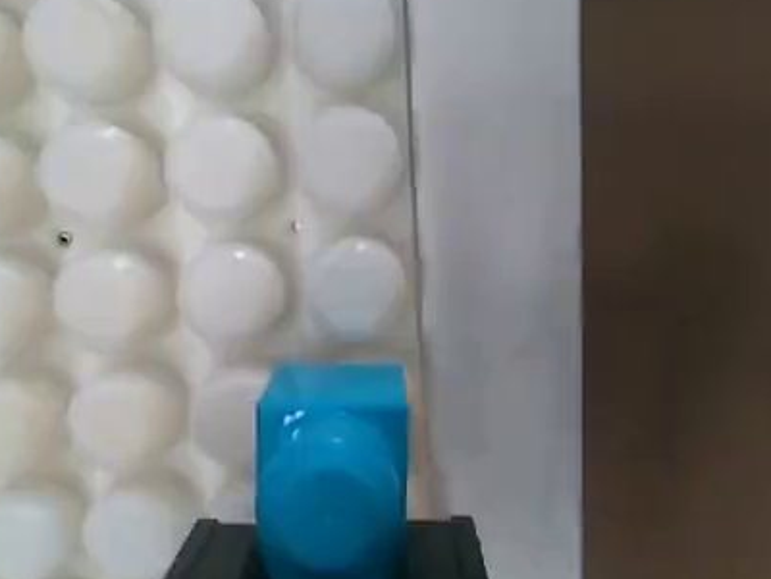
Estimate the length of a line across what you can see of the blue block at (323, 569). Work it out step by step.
Real size ≈ 2.2 cm
Endpoints: (265, 569), (396, 569)
Size in the image = 396 − 265 = 131 px
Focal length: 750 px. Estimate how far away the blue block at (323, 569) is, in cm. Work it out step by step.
Depth = focal length × real size ÷ size in the image = 750 × 2.2 ÷ 131 = 12.6 cm
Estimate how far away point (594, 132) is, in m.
0.20
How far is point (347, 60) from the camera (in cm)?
17.8
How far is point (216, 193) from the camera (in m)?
0.18
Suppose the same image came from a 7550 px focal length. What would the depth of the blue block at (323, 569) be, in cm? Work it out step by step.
Depth = focal length × real size ÷ size in the image = 7550 × 2.2 ÷ 131 = 126.8 cm
